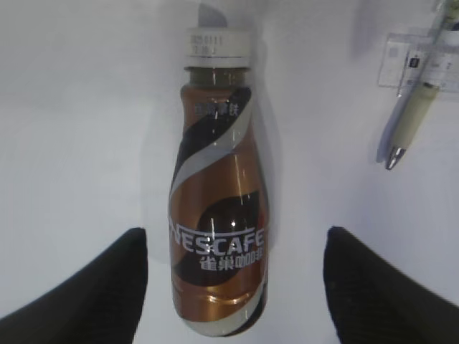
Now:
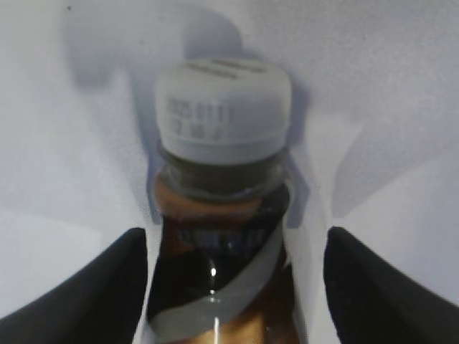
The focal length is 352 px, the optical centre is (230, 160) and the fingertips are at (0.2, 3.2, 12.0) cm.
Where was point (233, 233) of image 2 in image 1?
[222, 104]
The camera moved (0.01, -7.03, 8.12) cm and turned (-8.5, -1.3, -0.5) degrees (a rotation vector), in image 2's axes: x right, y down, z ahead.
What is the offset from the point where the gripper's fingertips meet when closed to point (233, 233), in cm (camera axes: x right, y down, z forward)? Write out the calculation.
Match in image 1: (222, 104)
Lens distortion: small
With the camera's turn undone = (222, 104) rotated by (8.5, 1.3, 0.5) degrees = (231, 49)
Shift in y = 49 - 233 = -184 px
Pixels from centre = 49 - 160 = -111 px
Depth = (focal length · move down - pixels from centre · move ahead) / shift = (352 · (-7.03) - (-111) · 8.12) / (-184) = (-2474.56 - (-901.32)) / (-184) = -1573.24 / (-184) = 8.6 cm
Right of the camera = (x - centre x) · depth / focal length = (233 - 230) · 8.6 / 352 = 0.1 cm
Down from the camera = (y - centre y) · depth / focal length = (233 - 160) · 8.6 / 352 = 1.8 cm
From the fingertips = (right, down, depth) - fingertips = (0.1, 1.8, 8.6) - (0.2, 3.2, 12.0) = (-0.1, -1.4, -3.4) cm
If I closed now, would that point be between the fingertips? no
